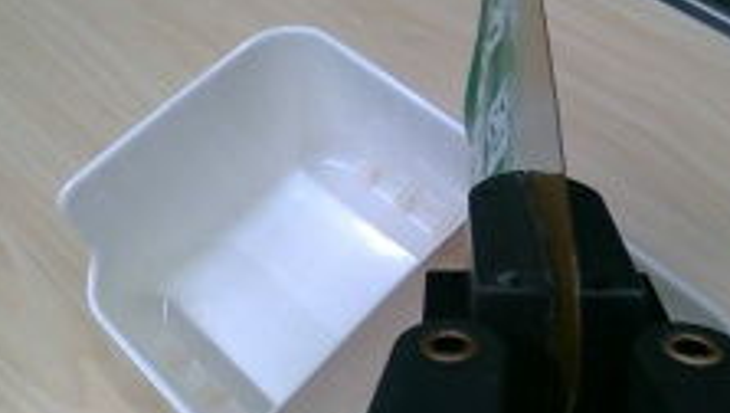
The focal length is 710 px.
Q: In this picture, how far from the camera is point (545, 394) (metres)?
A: I'd estimate 0.079 metres.
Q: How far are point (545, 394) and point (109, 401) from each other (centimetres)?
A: 29.9 centimetres
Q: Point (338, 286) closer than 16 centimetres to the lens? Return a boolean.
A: False
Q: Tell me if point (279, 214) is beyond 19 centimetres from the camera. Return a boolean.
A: True
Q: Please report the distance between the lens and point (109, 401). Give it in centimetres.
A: Approximately 33.9 centimetres.
